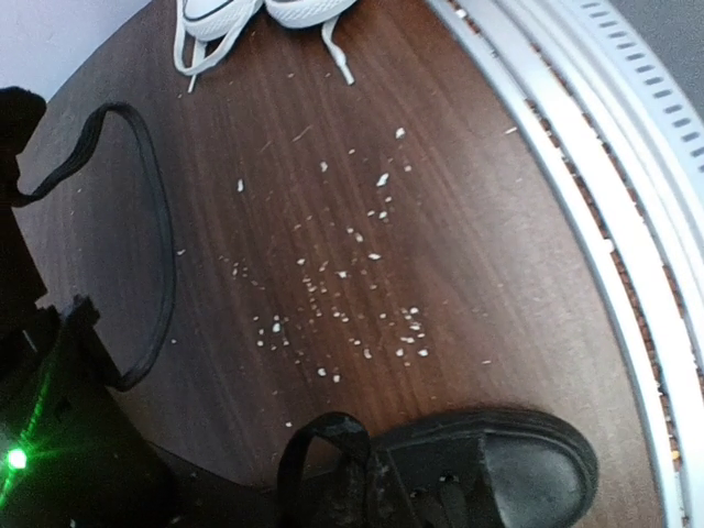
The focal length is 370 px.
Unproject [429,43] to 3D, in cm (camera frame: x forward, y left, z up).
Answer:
(22.4, -4.8, 16.4)

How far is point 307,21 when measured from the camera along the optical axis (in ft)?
0.749

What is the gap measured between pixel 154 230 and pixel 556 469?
0.316 meters

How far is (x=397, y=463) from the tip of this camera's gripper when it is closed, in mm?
84

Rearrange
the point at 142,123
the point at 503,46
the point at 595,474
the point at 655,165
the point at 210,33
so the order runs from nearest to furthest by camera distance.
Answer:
the point at 595,474, the point at 655,165, the point at 503,46, the point at 210,33, the point at 142,123

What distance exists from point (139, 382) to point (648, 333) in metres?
0.361

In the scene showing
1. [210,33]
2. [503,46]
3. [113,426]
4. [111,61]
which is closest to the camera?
[113,426]

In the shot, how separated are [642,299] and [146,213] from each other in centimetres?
36.4

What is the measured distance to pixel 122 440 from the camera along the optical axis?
0.215ft

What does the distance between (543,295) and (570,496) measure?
106 millimetres

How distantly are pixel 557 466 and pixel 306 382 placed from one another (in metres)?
0.148

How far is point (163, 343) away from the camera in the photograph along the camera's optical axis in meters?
0.253

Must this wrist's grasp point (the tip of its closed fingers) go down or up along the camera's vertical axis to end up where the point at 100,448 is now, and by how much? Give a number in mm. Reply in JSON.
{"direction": "up", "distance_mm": 17}

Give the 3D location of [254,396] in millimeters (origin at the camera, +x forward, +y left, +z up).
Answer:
(226, 70, -79)

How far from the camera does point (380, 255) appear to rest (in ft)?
0.704

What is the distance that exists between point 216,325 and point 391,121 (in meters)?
0.179

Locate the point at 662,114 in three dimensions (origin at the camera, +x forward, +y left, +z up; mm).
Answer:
(170, -196, 104)

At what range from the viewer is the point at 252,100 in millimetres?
259

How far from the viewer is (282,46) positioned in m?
0.260

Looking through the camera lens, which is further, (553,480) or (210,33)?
(210,33)

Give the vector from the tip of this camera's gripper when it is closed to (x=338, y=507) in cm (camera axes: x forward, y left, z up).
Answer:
(-2.7, 0.6, 0.5)

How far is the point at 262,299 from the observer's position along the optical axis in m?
0.233

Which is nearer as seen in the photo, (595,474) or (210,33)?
(595,474)

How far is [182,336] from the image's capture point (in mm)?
249

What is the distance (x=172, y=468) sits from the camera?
0.267 ft

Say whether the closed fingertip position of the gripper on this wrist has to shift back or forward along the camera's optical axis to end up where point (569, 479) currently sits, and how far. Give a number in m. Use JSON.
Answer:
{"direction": "forward", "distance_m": 0.040}

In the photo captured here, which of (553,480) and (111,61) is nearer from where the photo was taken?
(553,480)
